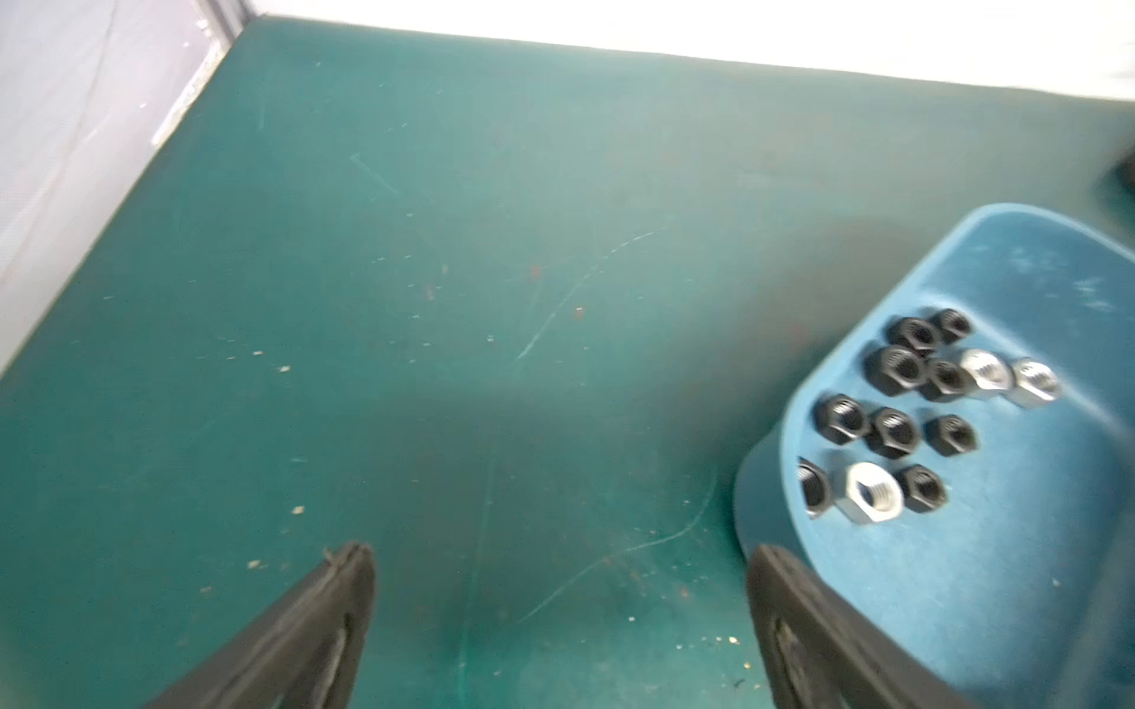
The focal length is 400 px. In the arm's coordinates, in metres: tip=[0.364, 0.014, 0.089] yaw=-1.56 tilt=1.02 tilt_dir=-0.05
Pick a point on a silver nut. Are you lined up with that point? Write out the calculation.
Silver nut: at (869, 500)
Going straight down, the gripper lands at: (544, 583)
Error right in the image ≈ 0.144 m
Error up in the image ≈ 0.030 m
Image right, in the arm's axes = (cos(yaw), sin(yaw)) = (cos(-1.56), sin(-1.56)) = (0.011, -1.000)
Image up, in the arm's axes = (-sin(yaw), cos(yaw)) = (1.000, 0.011)
Move = error right × image right + error up × image up = 0.144 × (0.011, -1.000) + 0.030 × (1.000, 0.011) = (0.032, -0.144) m
New position = tip + move = (0.364, 0.014) + (0.032, -0.144) = (0.396, -0.130) m
Distance to move = √(0.032² + (-0.144)²) = 0.148 m
Lined up (within 0.02 m)? 0.148 ≥ 0.02, so no
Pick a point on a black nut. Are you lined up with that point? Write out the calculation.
Black nut: at (892, 439)
Going straight down, the gripper lands at: (544, 583)
Error right in the image ≈ 0.166 m
Error up in the image ≈ 0.056 m
Image right, in the arm's axes = (cos(yaw), sin(yaw)) = (cos(-1.56), sin(-1.56)) = (0.011, -1.000)
Image up, in the arm's axes = (-sin(yaw), cos(yaw)) = (1.000, 0.011)
Move = error right × image right + error up × image up = 0.166 × (0.011, -1.000) + 0.056 × (1.000, 0.011) = (0.058, -0.165) m
New position = tip + move = (0.364, 0.014) + (0.058, -0.165) = (0.422, -0.151) m
Distance to move = √(0.058² + (-0.165)²) = 0.175 m
Lined up (within 0.02 m)? 0.175 ≥ 0.02, so no
